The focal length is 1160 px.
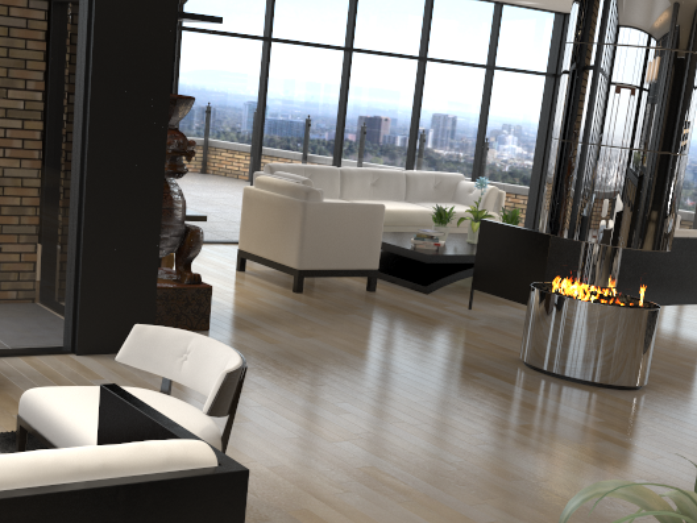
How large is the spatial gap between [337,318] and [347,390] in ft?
6.80

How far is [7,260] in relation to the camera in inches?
256

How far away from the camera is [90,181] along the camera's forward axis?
6593mm

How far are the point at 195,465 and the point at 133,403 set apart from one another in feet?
1.81

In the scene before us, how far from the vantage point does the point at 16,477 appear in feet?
8.35

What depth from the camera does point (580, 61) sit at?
24.0 feet

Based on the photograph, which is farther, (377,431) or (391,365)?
(391,365)

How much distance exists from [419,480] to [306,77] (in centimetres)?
752

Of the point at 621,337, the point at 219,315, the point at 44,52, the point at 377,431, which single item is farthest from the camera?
the point at 219,315

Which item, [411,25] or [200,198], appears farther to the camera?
[411,25]

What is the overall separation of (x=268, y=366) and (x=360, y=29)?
6.23 metres

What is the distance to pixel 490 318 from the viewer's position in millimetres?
9318

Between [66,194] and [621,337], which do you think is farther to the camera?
[621,337]

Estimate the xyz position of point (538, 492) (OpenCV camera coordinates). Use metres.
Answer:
(0.86, 1.04, 5.20)

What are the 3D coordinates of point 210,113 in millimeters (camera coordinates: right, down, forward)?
(-1352, -1428, 11537)

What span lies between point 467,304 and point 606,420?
332 cm

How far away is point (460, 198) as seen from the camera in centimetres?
1289

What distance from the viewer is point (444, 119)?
43.4 ft

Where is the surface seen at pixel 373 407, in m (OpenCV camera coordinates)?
(0.14, 0.80, 6.30)

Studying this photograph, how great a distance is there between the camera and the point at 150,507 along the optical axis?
8.83 ft

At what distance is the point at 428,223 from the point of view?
12107 mm

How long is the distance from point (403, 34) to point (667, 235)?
608 cm

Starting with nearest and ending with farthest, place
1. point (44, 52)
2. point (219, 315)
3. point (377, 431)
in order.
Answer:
point (377, 431)
point (44, 52)
point (219, 315)
